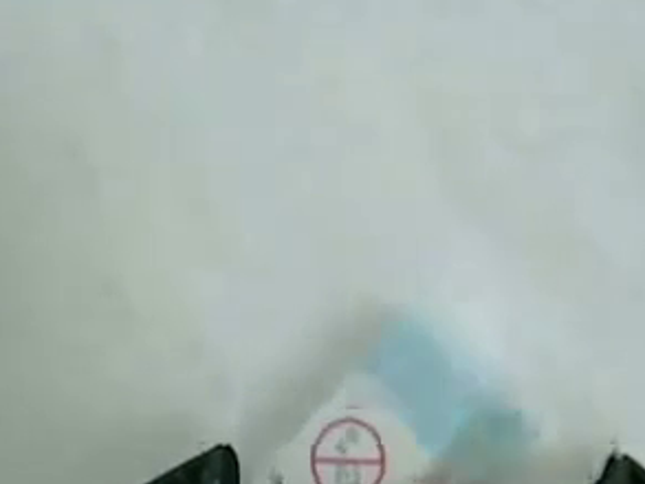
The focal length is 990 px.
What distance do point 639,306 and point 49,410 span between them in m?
0.095

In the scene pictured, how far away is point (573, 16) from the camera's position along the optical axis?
5.39 inches

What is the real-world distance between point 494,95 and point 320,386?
5.0 centimetres

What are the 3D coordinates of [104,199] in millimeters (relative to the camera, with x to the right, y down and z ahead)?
(-34, -7, 155)

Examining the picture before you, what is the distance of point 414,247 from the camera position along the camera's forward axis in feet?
0.482

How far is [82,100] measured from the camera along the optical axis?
15.5 centimetres

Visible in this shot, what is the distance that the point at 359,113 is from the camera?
14.5 cm

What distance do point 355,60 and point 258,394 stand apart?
0.052m

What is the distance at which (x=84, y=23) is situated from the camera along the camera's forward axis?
155mm

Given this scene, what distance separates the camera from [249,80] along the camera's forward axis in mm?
148

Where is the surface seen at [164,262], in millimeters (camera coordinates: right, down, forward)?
(-25, 3, 153)

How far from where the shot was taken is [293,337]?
15.2 cm

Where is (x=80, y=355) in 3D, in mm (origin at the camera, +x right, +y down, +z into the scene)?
(-40, 19, 160)

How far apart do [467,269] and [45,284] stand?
67 mm

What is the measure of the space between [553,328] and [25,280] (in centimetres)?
8.3

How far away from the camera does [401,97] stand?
0.143 meters

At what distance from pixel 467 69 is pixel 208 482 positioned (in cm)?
6.7

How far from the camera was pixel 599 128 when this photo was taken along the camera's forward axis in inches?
5.38
